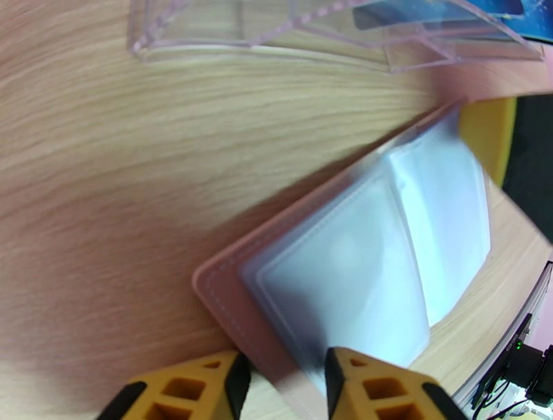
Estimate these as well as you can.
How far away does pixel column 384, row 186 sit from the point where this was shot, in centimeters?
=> That's 10.2 centimeters.
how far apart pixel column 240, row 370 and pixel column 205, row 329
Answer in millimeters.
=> Just about 17 millimeters.
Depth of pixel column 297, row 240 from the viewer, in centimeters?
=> 8.8 centimeters, roughly.
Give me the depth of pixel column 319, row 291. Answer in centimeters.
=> The camera is 9.4 centimeters from pixel column 319, row 291.
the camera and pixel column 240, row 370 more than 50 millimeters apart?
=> yep
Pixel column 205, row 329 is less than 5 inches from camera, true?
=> yep
